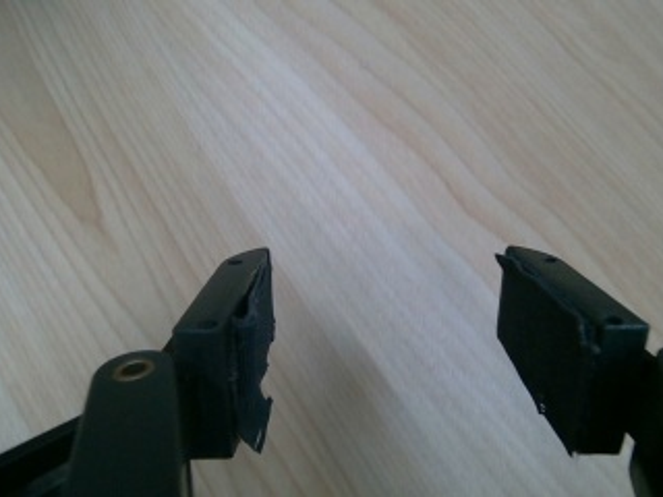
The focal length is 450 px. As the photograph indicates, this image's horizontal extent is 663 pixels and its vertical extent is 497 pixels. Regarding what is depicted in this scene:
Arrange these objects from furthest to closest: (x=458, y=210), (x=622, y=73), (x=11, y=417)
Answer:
(x=622, y=73)
(x=458, y=210)
(x=11, y=417)

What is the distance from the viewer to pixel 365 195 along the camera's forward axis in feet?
0.518

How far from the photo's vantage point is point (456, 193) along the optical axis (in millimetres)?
166

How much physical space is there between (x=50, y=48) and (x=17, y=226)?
65 mm

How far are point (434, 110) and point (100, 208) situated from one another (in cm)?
12.5

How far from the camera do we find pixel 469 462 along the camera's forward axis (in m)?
0.133

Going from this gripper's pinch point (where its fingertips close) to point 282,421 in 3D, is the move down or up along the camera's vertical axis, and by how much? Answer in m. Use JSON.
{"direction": "down", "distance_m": 0.042}

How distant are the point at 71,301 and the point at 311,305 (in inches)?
2.65

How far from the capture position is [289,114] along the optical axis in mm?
163

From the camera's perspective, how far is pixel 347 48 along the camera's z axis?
0.180 m

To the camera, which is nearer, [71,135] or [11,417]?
[11,417]

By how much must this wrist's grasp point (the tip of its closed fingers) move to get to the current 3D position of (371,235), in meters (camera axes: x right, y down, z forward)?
(0.000, -0.011, 0.041)

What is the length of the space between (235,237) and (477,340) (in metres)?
0.086

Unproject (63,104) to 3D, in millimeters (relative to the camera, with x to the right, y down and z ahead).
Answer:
(-86, -46, 147)

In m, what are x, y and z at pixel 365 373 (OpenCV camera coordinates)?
(0.011, 0.038, 0.136)

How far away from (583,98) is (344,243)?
0.137 metres

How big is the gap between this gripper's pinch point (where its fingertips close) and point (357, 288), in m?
0.034

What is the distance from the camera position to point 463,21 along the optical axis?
0.200 m

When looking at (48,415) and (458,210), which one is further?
(458,210)

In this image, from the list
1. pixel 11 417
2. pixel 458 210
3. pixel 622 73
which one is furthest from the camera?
pixel 622 73

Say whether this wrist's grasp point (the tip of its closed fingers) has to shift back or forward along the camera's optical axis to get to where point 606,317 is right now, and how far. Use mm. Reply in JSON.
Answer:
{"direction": "back", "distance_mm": 45}

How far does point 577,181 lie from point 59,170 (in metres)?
0.188

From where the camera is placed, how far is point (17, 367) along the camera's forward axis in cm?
11.9

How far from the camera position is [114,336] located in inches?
4.97

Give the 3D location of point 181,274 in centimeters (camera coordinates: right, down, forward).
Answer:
(-4.5, 0.8, 13.6)

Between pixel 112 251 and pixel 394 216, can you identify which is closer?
pixel 112 251

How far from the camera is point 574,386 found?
7.0 centimetres
